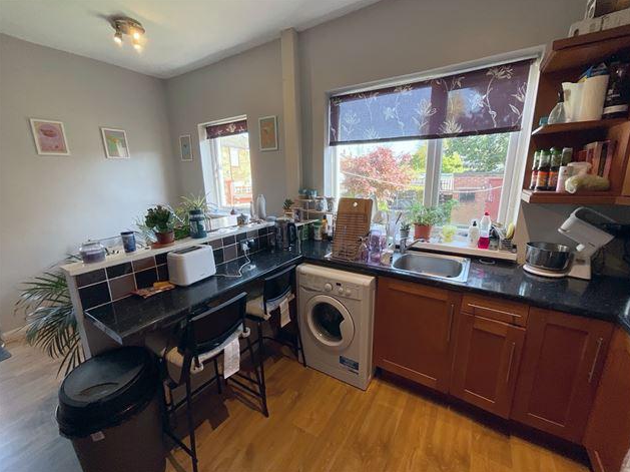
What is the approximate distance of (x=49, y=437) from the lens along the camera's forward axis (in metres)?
1.49

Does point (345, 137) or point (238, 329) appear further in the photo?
point (345, 137)

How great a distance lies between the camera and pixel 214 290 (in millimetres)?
1451

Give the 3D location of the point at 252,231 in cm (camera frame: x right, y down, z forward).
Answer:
(-51, -3, 208)

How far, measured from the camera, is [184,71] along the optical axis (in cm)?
317

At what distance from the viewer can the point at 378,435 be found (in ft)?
4.89

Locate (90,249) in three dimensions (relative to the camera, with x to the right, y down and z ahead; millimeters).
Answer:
(-1126, 65, 1275)

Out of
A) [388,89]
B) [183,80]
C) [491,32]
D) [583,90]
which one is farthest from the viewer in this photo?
[183,80]

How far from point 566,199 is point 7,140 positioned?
4294mm

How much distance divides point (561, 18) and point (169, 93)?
395 cm

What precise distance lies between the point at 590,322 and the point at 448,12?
201cm

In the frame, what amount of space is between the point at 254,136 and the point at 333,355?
232 centimetres

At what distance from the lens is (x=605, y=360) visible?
115 centimetres

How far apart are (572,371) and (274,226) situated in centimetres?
201

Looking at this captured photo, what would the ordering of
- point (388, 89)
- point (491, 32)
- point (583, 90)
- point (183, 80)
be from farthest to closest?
point (183, 80), point (388, 89), point (491, 32), point (583, 90)

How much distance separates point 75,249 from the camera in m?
2.84

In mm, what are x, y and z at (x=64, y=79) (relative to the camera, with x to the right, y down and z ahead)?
(-2573, -1604, 2599)

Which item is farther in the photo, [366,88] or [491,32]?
[366,88]

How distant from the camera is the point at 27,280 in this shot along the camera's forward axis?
2.52 meters

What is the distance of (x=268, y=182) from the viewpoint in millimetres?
2844

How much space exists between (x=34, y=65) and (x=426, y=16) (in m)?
3.51

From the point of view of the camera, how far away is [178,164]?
12.0 feet
